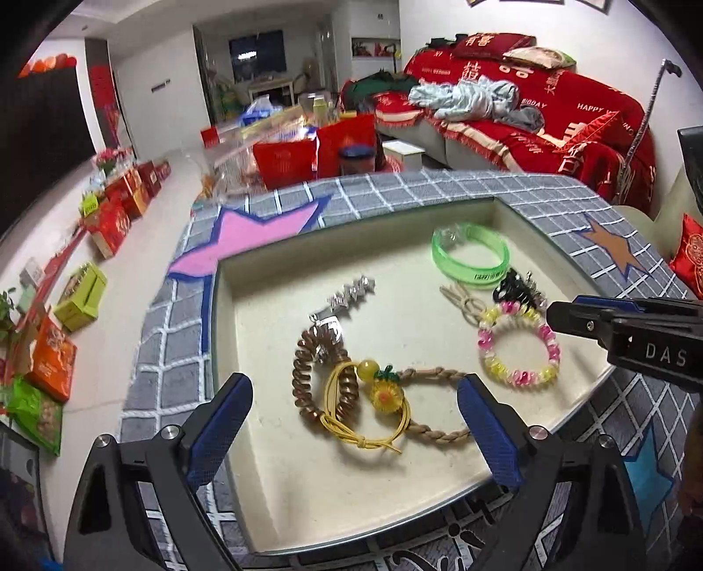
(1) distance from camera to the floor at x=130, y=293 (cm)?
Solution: 108.5 centimetres.
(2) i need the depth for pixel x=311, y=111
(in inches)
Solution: 35.2 inches.
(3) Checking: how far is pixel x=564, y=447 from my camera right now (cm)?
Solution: 5.3 centimetres.
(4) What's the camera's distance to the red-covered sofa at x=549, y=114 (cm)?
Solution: 99.3 centimetres.
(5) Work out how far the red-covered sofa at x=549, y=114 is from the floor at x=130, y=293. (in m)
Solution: 2.575 metres.
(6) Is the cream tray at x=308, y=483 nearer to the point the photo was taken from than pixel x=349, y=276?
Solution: Yes.
